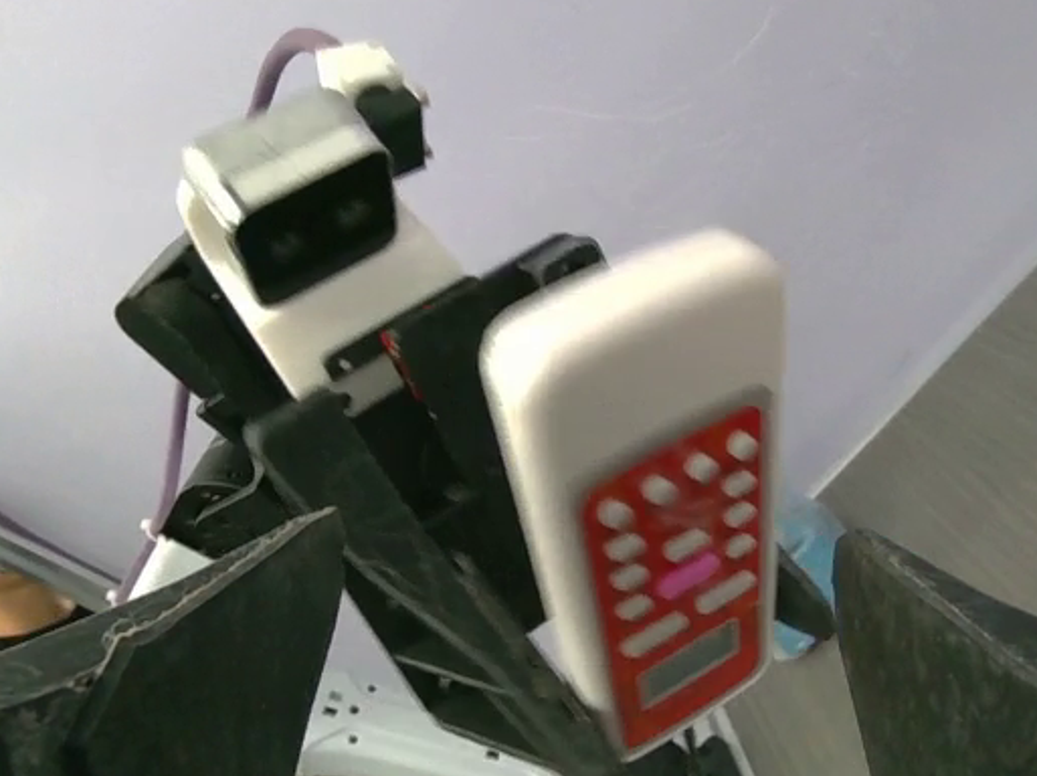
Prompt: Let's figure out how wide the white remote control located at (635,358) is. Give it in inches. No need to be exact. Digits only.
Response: 2

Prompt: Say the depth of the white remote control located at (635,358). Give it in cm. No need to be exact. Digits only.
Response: 14

